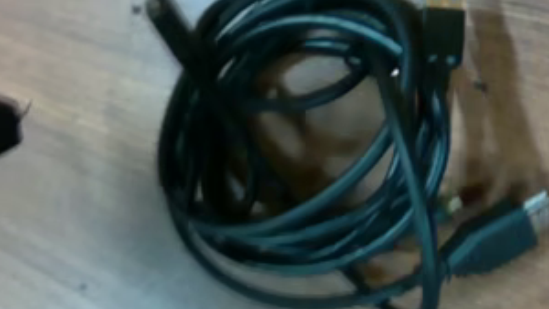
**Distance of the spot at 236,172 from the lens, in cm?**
26.4 cm

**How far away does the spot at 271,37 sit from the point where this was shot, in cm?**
24.3 cm

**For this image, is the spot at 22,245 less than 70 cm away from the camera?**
Yes

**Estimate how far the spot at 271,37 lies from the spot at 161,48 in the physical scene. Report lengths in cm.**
7.5 cm

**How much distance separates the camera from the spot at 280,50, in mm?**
250 mm

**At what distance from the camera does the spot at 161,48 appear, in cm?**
29.5 cm

